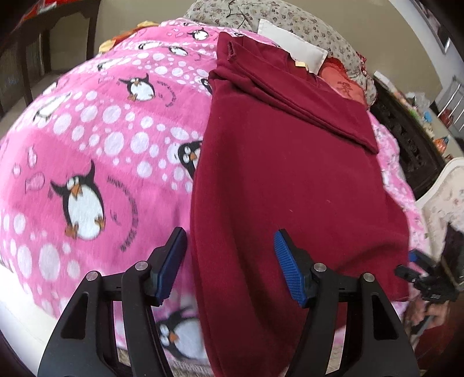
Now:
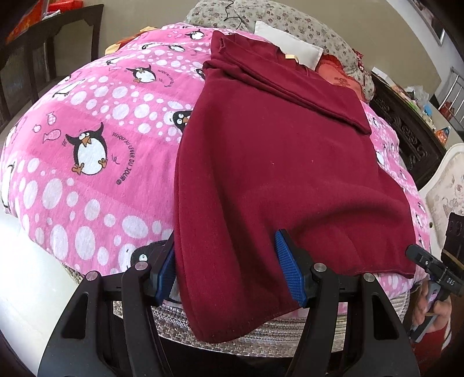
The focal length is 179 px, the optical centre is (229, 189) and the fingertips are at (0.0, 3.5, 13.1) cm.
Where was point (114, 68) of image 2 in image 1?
[104, 78]
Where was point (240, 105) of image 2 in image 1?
[254, 131]
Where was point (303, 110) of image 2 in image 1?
[317, 131]
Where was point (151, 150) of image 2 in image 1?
[156, 202]
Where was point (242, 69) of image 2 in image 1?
[254, 82]
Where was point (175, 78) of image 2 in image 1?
[177, 93]
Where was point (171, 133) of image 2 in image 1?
[177, 176]
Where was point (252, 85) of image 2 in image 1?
[264, 101]
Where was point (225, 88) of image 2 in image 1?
[237, 108]
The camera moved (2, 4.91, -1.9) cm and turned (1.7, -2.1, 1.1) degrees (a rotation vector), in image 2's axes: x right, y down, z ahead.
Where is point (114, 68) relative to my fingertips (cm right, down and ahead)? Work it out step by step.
Same point in image 1: (104, 78)
Lens distortion: too large to triangulate
Estimated depth ≈ 16.8 cm
Right of the camera ≈ -16.2 cm
Down from the camera ≈ -17.0 cm
From the fingertips = (right, down, depth) - fingertips = (-16.2, -17.0, 16.8) - (0.0, 3.5, 13.1) = (-16.2, -20.5, 3.7) cm
Between the fingers? no
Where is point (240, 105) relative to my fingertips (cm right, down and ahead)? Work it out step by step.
Same point in image 1: (254, 131)
Lens distortion: too large to triangulate
Estimated depth ≈ 21.2 cm
Right of the camera ≈ 1.4 cm
Down from the camera ≈ -10.8 cm
From the fingertips = (right, down, depth) - fingertips = (1.4, -10.8, 21.2) - (0.0, 3.5, 13.1) = (1.4, -14.3, 8.1) cm
Between the fingers? no
